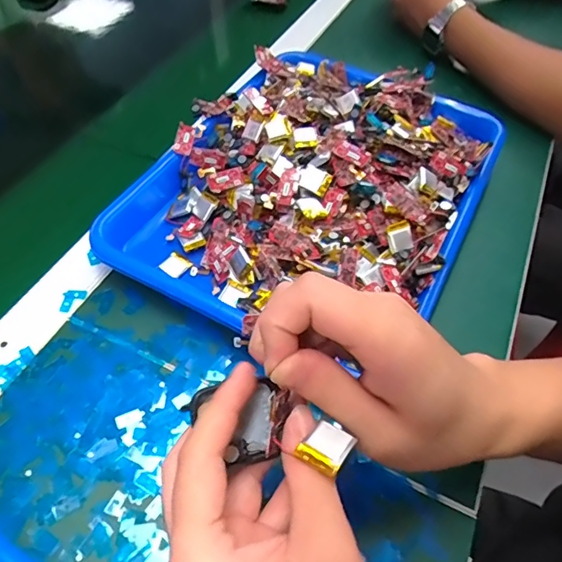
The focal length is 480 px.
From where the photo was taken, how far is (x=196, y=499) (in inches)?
6.96

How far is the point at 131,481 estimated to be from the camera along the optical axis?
28.5 centimetres

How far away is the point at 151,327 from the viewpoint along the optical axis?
348 millimetres

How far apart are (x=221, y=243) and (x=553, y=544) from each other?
36.3cm

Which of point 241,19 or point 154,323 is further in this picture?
point 241,19

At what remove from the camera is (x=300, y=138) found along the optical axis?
0.40 metres

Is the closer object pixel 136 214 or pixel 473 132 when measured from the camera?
pixel 136 214

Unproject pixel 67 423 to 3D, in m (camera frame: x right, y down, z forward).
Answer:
(-0.135, 0.090, 0.304)

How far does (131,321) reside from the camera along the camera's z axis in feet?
1.15

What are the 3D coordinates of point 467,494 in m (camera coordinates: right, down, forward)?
(0.113, 0.129, 0.290)

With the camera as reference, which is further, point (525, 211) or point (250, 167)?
point (525, 211)

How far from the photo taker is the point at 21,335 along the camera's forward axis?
0.34 metres

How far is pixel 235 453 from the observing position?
0.22 metres

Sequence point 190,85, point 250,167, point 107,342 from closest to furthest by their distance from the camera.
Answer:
1. point 107,342
2. point 250,167
3. point 190,85

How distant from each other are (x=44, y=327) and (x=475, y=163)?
0.37 metres

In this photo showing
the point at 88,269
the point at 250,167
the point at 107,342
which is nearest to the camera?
the point at 107,342

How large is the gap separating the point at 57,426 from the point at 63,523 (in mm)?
58

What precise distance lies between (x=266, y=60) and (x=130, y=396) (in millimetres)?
357

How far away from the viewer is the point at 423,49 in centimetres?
60.2

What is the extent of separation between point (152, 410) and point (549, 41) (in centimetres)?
91.4

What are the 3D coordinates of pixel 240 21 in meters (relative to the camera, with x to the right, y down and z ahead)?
(-0.096, -0.620, 1.154)

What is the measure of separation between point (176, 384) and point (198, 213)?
0.14 m

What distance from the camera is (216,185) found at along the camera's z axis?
0.40 meters
